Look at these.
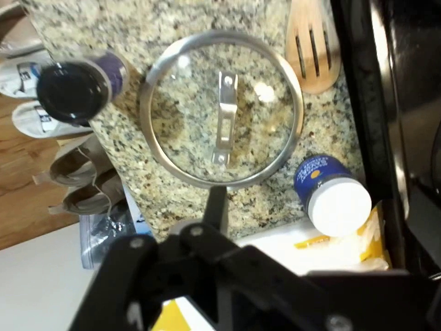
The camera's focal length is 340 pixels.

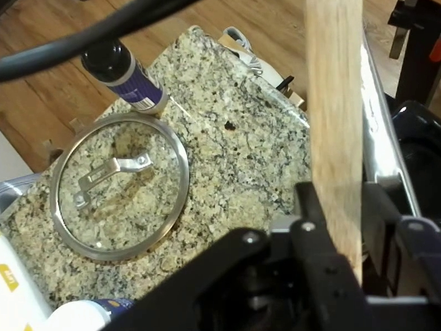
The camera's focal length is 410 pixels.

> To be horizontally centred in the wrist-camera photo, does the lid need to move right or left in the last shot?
right
